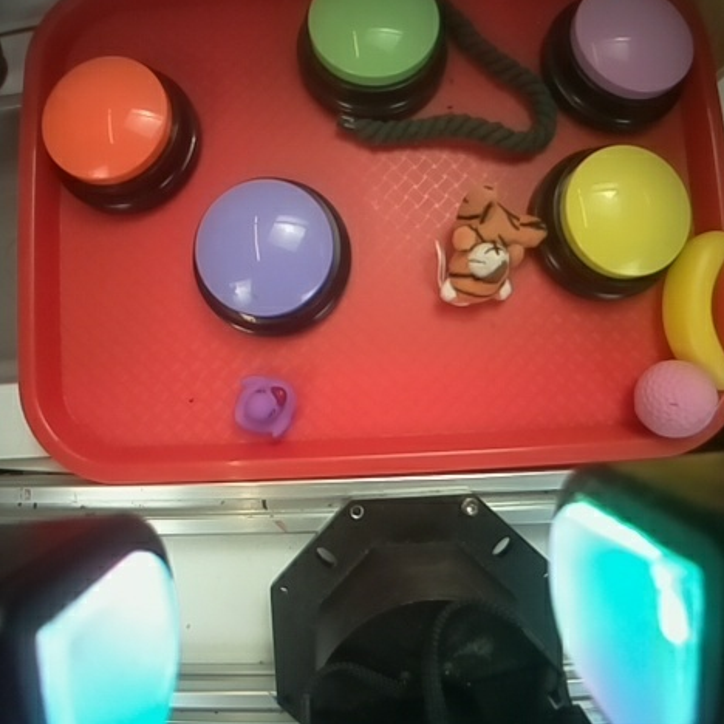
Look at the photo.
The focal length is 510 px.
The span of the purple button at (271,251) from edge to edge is 7.9 centimetres.
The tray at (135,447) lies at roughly 27.9 centimetres from the camera.
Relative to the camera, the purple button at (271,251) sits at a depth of 25.4 centimetres.
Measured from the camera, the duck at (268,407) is 26.4 centimetres away.
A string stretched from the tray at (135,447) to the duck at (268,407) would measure 8.3 centimetres.
